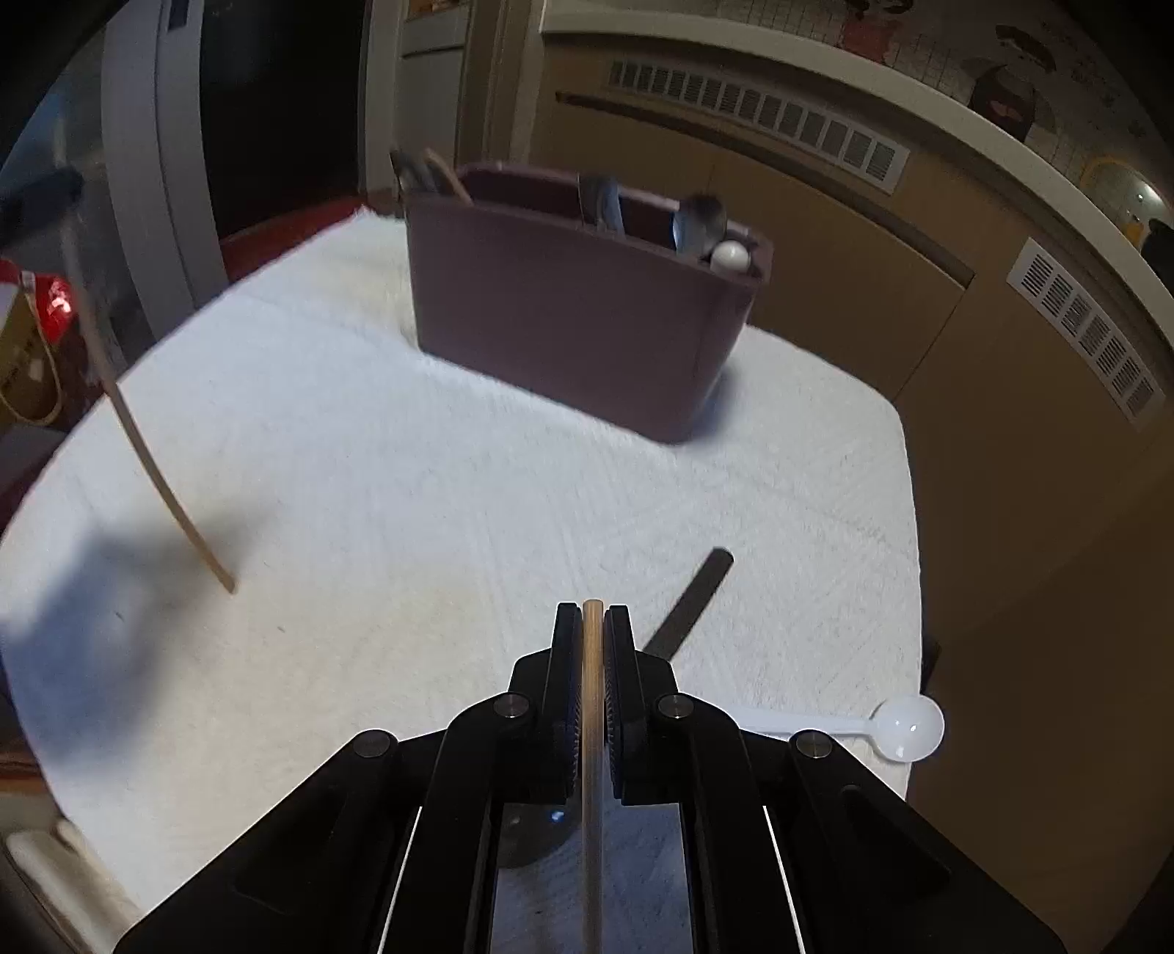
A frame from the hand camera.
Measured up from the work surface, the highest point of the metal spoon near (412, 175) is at 12.1cm.
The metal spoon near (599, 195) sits 19.2cm from the camera.
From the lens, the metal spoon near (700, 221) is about 19.7cm away.
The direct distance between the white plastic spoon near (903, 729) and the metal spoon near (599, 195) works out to 30.7cm.
